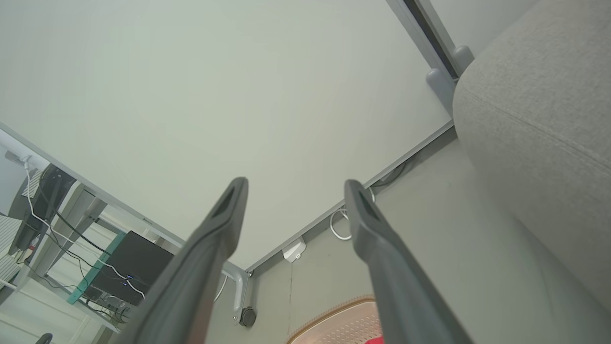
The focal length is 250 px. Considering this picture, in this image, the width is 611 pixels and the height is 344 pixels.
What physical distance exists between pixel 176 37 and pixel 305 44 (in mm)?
305

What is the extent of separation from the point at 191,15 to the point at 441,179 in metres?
0.76

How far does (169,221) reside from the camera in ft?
2.77

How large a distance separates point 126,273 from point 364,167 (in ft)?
5.87

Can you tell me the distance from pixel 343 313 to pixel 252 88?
557 mm

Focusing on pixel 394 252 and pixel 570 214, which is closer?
pixel 394 252

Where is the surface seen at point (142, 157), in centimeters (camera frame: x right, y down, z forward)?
(-48.7, -4.4, 70.9)

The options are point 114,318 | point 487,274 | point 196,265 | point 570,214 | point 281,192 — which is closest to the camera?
point 196,265

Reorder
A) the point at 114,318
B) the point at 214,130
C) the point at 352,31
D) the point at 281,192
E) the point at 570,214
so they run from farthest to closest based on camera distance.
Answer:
the point at 114,318, the point at 281,192, the point at 214,130, the point at 352,31, the point at 570,214

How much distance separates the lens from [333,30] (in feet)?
1.86

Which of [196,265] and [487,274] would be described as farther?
[487,274]

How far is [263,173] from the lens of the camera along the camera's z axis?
75.7 cm

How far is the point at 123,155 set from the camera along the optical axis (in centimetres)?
70.4

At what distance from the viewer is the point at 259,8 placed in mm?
537

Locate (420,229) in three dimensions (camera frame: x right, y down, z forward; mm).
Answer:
(301, 150, 644)

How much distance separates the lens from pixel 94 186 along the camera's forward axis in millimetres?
752

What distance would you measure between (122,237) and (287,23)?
78.60 inches

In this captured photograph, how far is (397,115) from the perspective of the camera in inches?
26.88

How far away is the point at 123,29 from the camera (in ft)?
1.77

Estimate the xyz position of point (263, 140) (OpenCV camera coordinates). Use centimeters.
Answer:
(-12.3, -9.0, 70.2)

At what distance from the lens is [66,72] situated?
1.898 feet

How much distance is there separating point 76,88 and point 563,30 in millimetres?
941
